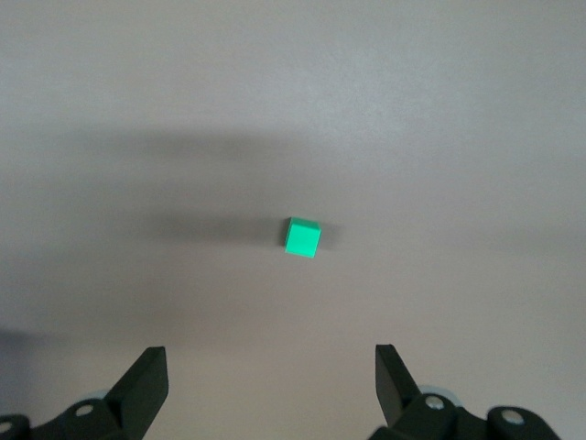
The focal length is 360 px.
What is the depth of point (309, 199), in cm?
44.2
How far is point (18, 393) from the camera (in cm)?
50.9
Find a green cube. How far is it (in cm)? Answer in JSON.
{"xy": [300, 237], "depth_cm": 42.2}
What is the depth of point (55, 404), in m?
0.516
